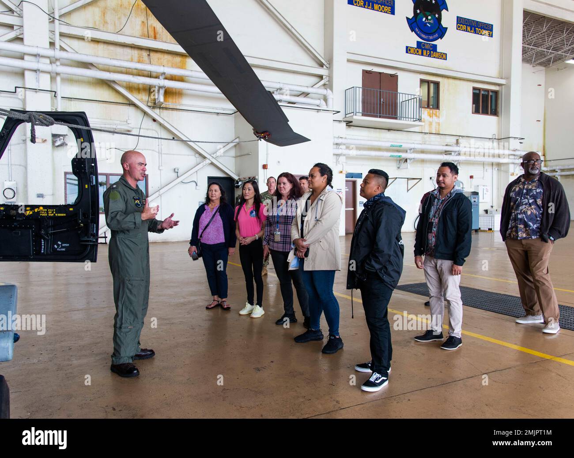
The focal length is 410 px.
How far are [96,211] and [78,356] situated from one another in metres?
1.41

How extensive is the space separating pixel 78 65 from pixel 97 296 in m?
9.12

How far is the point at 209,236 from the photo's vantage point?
505 centimetres

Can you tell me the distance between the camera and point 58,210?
3.09m

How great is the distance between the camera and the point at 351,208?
55.7ft

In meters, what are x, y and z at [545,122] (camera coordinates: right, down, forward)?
(15.19, -6.25, 24.08)

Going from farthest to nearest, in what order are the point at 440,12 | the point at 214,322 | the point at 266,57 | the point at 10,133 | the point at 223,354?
the point at 440,12 → the point at 266,57 → the point at 214,322 → the point at 223,354 → the point at 10,133

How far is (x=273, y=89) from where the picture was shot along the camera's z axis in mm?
14188

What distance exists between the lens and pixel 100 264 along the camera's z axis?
9.15m

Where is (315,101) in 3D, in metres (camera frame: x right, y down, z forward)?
(1.04, -4.58, 14.72)

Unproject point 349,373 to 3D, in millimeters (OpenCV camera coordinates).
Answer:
(502, 1153, 3260)

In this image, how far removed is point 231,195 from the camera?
15031 mm

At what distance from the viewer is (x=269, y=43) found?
580 inches

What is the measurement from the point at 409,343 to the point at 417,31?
1680 centimetres

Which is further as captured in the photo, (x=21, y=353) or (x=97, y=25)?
(x=97, y=25)

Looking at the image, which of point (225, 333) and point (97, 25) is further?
point (97, 25)

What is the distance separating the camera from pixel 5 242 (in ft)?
9.55

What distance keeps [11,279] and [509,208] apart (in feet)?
25.8

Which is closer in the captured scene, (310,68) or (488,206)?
(310,68)

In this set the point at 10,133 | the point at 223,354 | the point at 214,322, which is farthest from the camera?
the point at 214,322

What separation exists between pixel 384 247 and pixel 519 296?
3848mm

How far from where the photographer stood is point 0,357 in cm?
177

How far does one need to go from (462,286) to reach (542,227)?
242 centimetres
